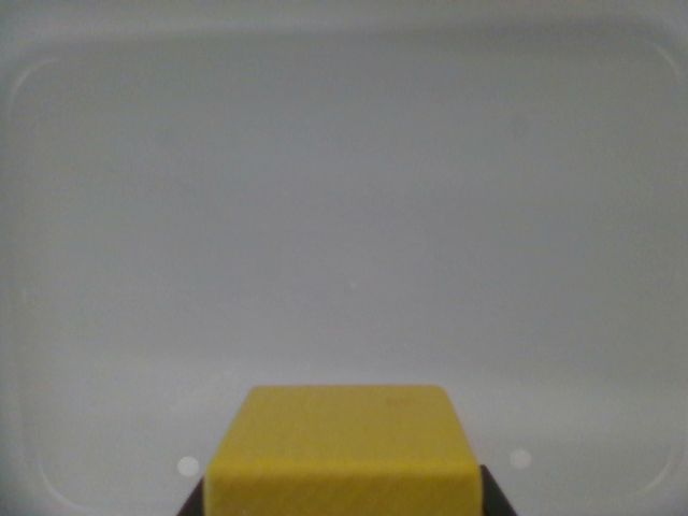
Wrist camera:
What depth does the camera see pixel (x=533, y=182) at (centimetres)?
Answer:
46.1 centimetres
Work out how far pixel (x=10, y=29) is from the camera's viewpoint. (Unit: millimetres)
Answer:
456 millimetres
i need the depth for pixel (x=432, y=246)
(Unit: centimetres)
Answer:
46.9 centimetres
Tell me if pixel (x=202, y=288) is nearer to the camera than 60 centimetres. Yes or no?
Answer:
Yes
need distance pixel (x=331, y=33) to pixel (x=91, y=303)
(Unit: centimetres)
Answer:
25.8 centimetres
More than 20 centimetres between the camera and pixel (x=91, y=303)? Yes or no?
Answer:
Yes
